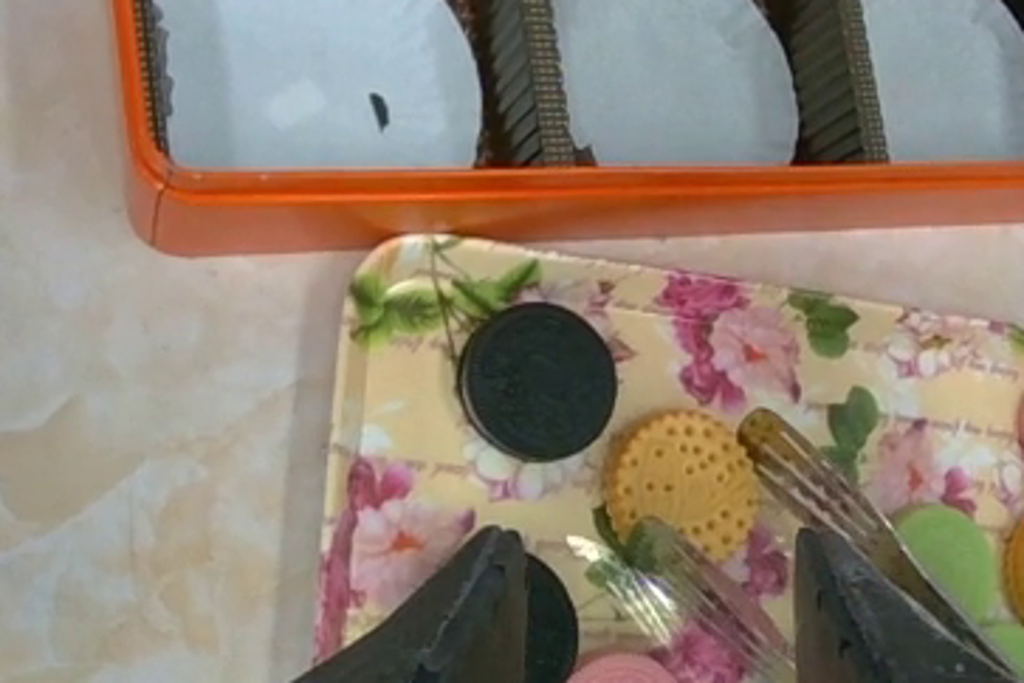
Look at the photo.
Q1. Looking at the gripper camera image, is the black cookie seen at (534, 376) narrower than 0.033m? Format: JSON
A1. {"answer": false}

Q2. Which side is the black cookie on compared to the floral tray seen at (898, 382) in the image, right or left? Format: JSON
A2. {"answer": "left"}

